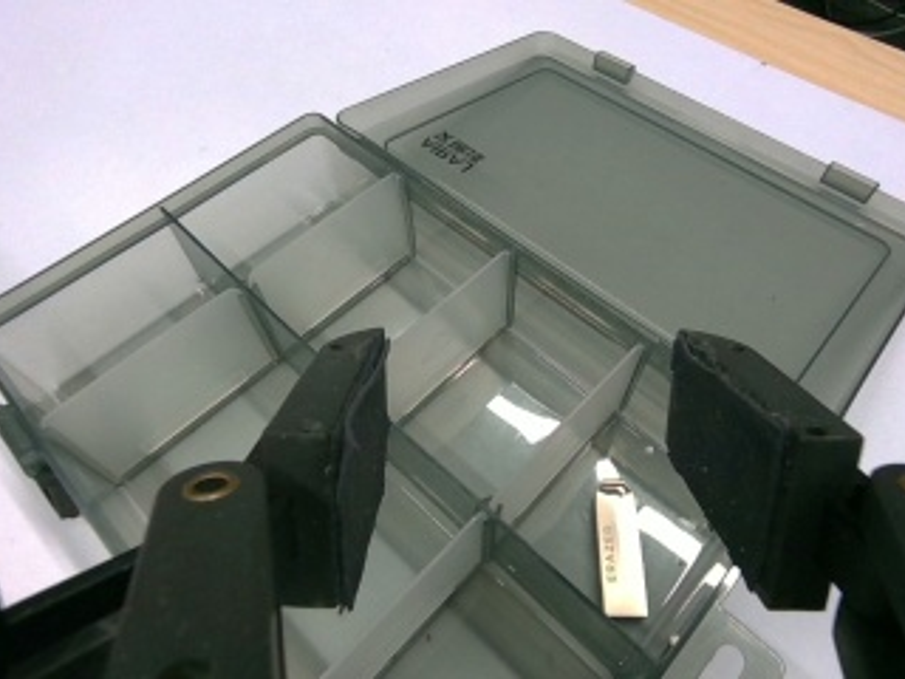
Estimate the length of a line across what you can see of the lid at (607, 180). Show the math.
Real size ≈ 20.8 cm
Opposite edges: (408, 84), (895, 319)
Apparent size = √((895 - 408)² + (319 - 84)²) = 541 px
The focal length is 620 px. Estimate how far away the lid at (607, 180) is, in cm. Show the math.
Depth = focal length × real size / apparent size = 620 × 20.8 / 541 = 23.8 cm
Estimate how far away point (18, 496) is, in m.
0.186
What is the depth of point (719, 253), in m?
0.233
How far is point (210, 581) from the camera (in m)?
0.053
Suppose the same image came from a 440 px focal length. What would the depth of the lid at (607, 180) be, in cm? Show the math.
Depth = focal length × real size / apparent size = 440 × 20.8 / 541 = 16.9 cm
